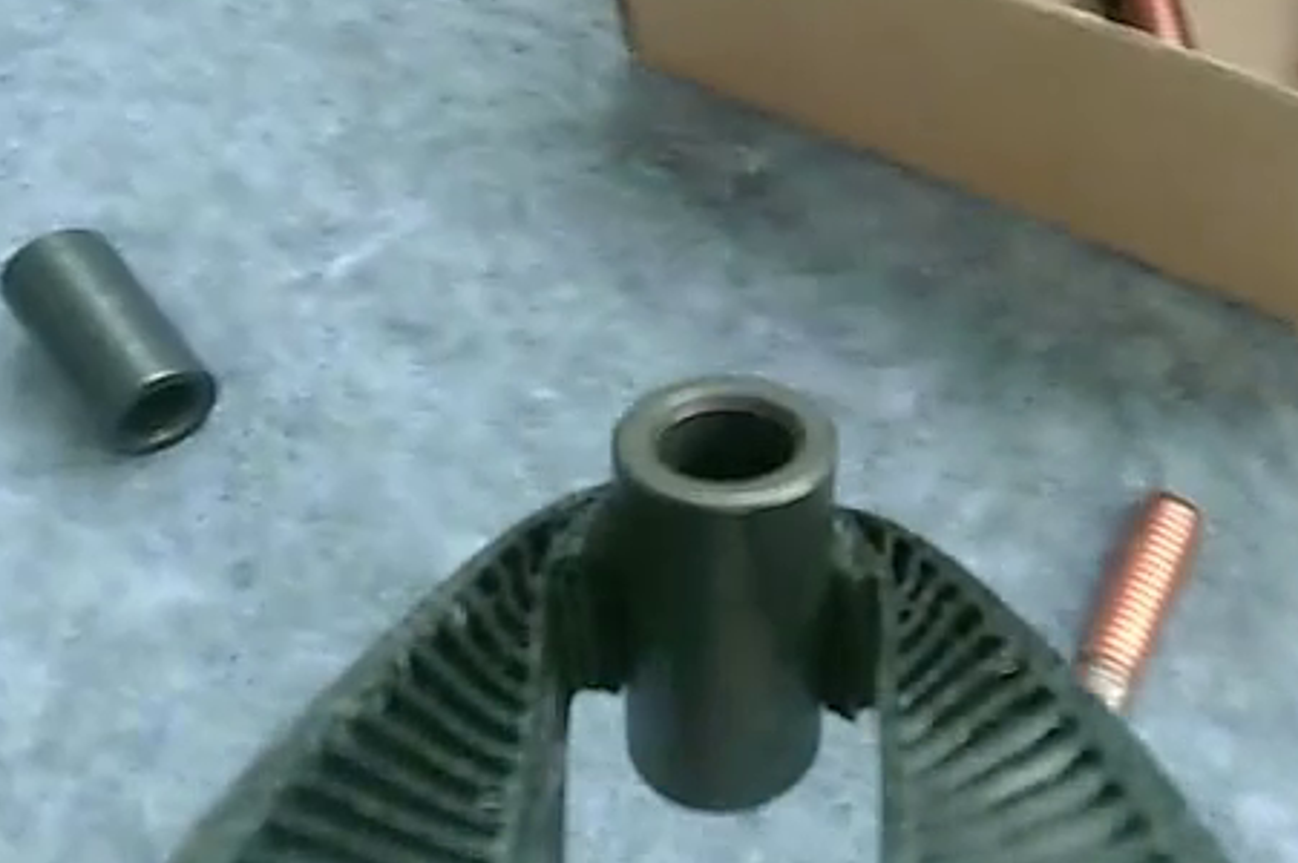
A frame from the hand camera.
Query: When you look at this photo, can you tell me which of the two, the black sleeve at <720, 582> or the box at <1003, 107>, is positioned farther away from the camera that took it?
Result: the box
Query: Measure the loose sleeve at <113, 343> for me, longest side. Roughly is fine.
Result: 38mm
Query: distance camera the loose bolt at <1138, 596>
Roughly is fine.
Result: 177mm
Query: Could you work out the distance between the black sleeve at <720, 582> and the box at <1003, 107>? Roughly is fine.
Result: 110mm
